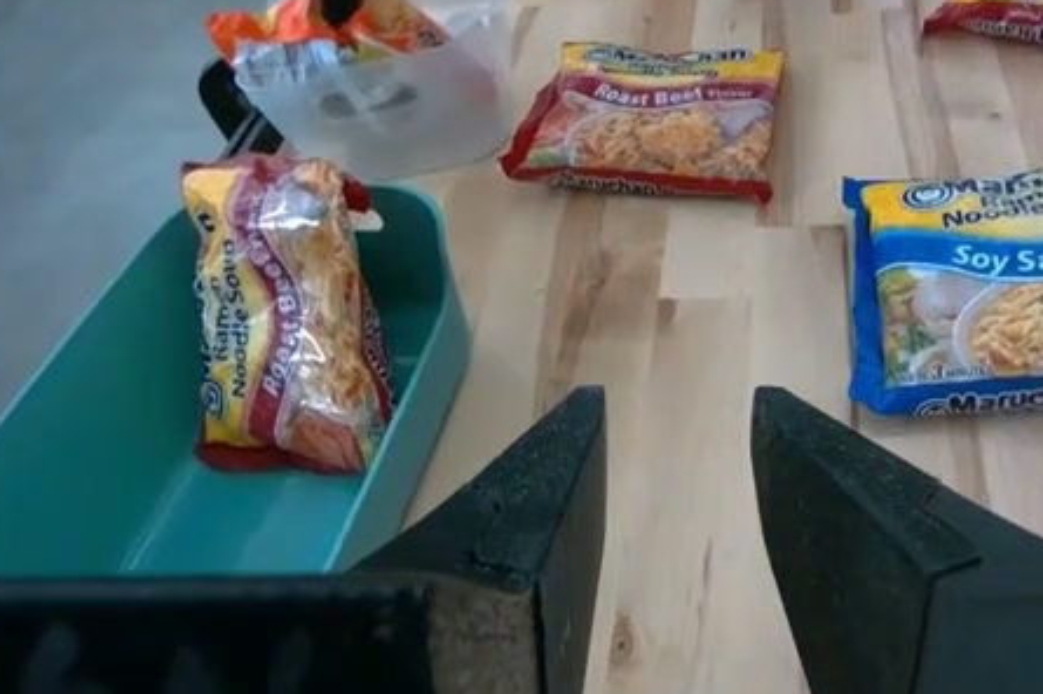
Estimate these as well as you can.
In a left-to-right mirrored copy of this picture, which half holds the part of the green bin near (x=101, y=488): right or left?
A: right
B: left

A: right

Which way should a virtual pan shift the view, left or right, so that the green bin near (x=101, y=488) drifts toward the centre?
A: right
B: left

B: left

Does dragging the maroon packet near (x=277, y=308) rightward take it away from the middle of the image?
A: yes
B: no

B: no

